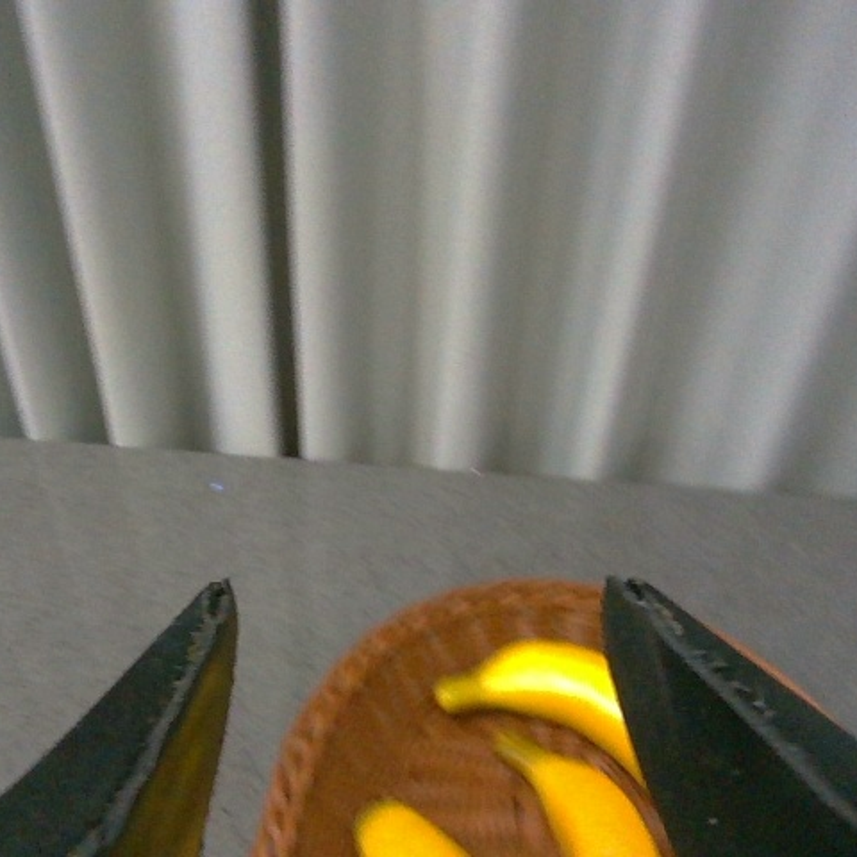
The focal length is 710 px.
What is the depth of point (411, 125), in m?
0.49
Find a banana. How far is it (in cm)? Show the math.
Position in the image: (593, 820)
Opposite edges: (547, 814), (606, 776)
Apparent size = sqrt((606 - 547)^2 + (814 - 776)^2) = 70 px
Physical size ≈ 3.3 cm
Depth = focal length * physical size / apparent size = 710 * 3.3 / 70 = 33.5 cm
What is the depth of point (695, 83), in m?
0.44
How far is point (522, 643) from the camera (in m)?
0.38
